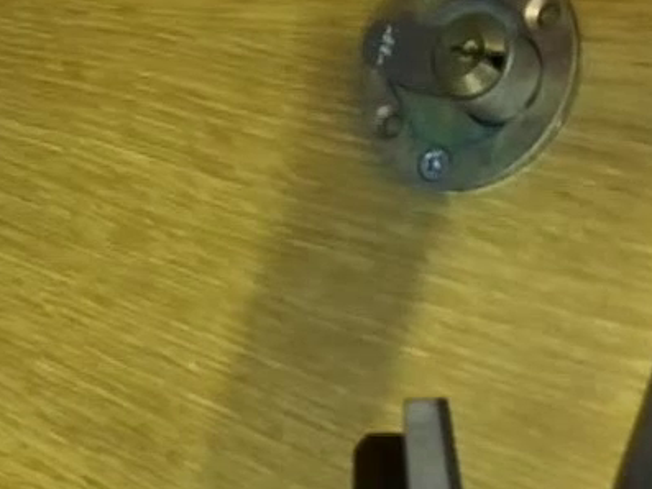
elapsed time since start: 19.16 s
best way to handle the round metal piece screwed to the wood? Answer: Leave it mounted, don't pull on it.
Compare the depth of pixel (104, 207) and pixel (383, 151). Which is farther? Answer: pixel (104, 207)
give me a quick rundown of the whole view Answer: A yellowish-brown wood-grain surface fills most of the view, with a round metal lock fitting near the top right. A soft shadow runs down from the fitting toward the bottom. Some dark and grey parts, probably the gripper, poke in at the bottom and the lower right edge.
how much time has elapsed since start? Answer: 19.16 s
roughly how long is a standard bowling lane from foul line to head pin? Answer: It's about 18.3 metres, or 60 feet.
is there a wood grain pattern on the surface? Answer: Yes, it's clearly visible.
